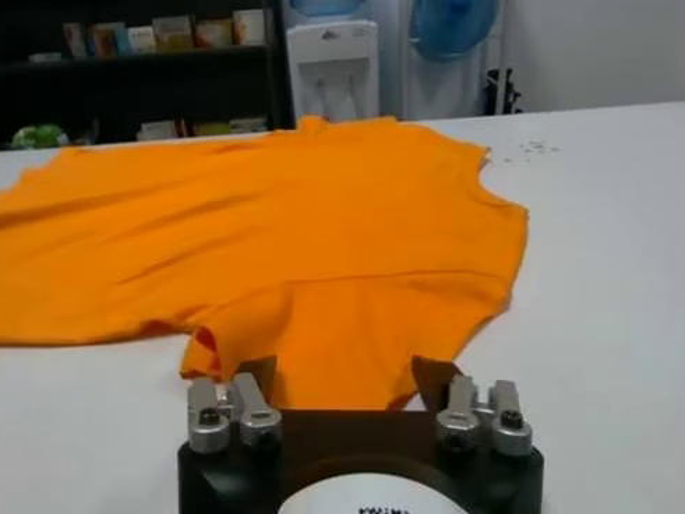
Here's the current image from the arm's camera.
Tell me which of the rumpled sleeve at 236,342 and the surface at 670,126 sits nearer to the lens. rumpled sleeve at 236,342
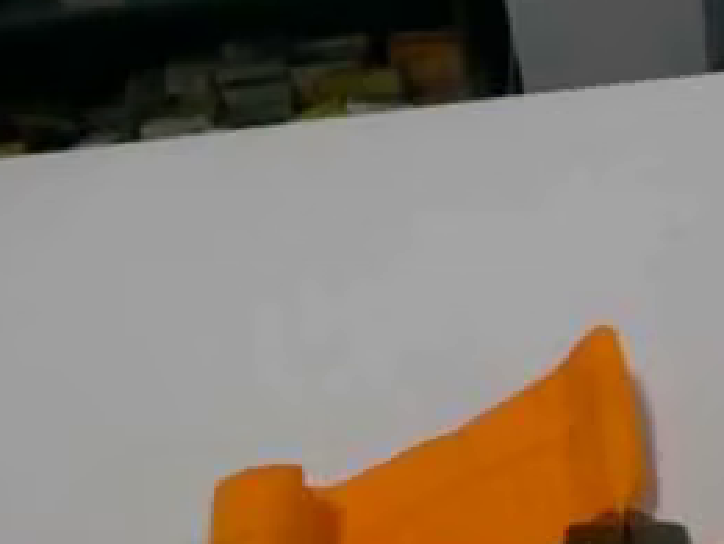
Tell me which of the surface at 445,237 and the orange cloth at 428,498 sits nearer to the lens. orange cloth at 428,498
